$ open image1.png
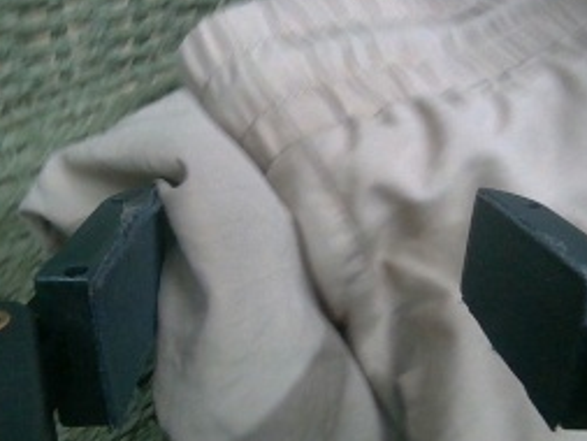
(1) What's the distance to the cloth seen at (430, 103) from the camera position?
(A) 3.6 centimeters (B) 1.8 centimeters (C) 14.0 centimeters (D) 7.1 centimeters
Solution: (C) 14.0 centimeters
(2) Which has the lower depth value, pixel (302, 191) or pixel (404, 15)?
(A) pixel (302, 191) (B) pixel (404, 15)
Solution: (A) pixel (302, 191)
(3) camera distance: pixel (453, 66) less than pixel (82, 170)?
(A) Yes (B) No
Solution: (B) No
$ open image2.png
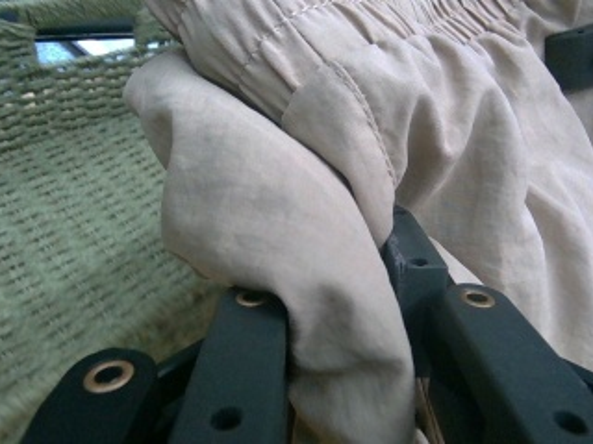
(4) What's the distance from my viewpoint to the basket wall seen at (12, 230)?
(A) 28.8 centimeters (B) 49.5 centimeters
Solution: (A) 28.8 centimeters
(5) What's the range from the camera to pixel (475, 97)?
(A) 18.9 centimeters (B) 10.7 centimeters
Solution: (B) 10.7 centimeters
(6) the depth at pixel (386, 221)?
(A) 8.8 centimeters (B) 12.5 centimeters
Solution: (A) 8.8 centimeters
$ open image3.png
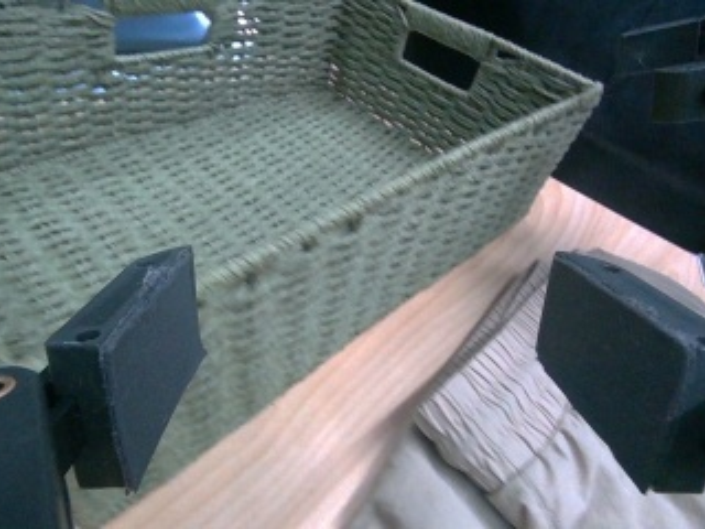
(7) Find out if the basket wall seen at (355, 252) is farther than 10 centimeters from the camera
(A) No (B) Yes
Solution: (B) Yes
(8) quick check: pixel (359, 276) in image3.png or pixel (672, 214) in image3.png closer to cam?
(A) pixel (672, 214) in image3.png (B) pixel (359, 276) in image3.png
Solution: (B) pixel (359, 276) in image3.png
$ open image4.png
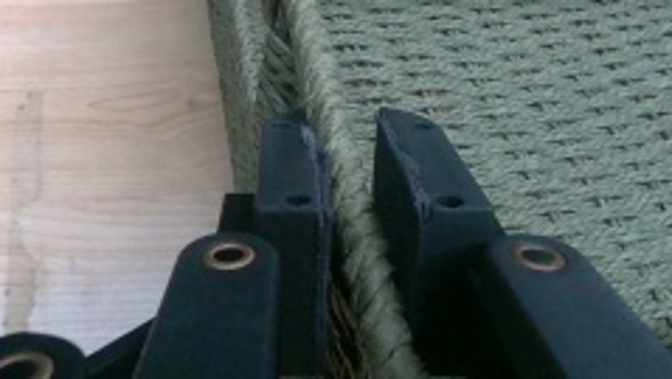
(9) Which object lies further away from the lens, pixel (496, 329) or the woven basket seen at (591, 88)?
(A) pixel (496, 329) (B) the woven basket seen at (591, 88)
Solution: (B) the woven basket seen at (591, 88)
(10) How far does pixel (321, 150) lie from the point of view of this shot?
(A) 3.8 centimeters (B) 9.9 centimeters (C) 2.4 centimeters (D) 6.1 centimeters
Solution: (B) 9.9 centimeters
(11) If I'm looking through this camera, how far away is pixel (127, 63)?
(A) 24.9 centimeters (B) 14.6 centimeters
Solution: (A) 24.9 centimeters
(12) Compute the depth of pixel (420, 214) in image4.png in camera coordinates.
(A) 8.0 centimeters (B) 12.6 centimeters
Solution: (A) 8.0 centimeters
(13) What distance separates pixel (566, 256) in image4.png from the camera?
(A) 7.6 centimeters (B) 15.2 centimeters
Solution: (A) 7.6 centimeters
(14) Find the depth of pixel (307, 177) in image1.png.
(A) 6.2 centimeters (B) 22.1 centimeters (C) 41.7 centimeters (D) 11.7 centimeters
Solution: (D) 11.7 centimeters
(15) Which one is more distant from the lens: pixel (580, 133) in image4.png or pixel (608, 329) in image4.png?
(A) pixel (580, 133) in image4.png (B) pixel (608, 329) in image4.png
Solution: (A) pixel (580, 133) in image4.png
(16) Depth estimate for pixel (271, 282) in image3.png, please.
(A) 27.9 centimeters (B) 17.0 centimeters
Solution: (B) 17.0 centimeters
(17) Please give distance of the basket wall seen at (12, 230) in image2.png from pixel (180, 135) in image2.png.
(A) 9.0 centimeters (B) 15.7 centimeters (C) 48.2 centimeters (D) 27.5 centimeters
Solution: (D) 27.5 centimeters
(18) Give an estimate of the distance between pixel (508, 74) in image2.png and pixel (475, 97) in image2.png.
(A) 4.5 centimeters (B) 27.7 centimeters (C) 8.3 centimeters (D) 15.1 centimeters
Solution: (A) 4.5 centimeters
